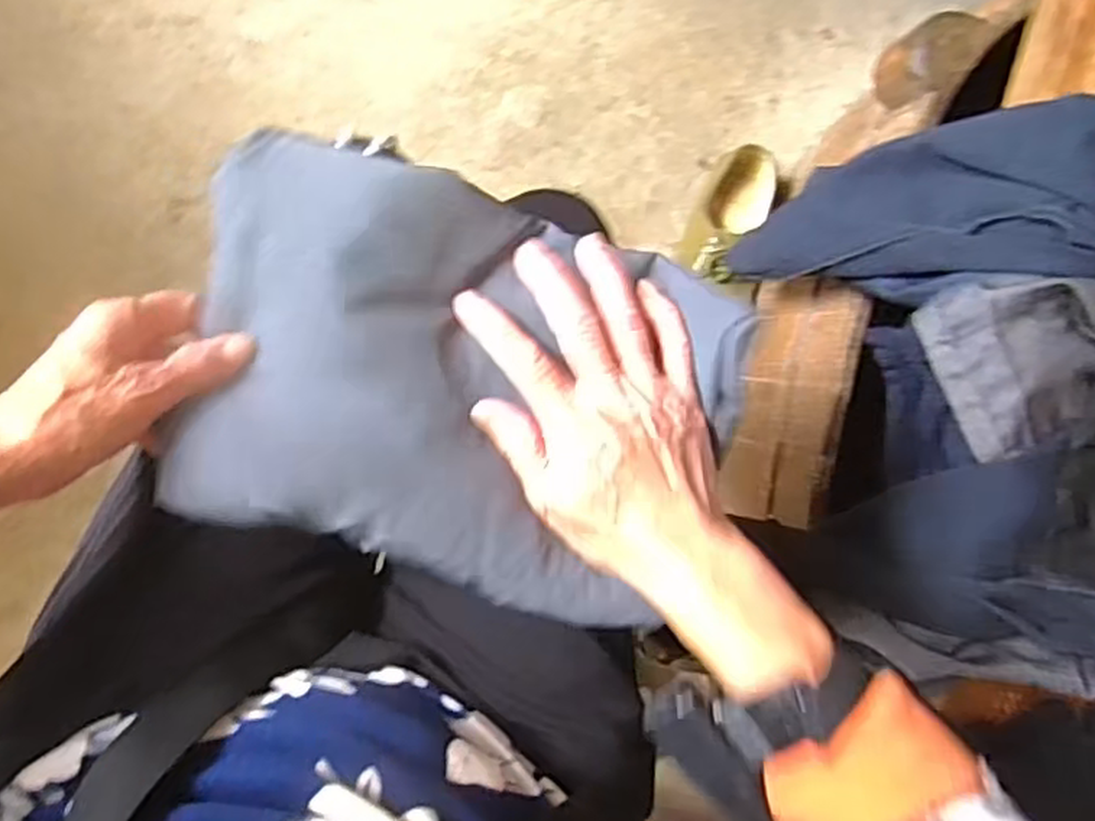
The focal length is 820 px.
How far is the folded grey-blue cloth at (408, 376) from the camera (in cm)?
39.8
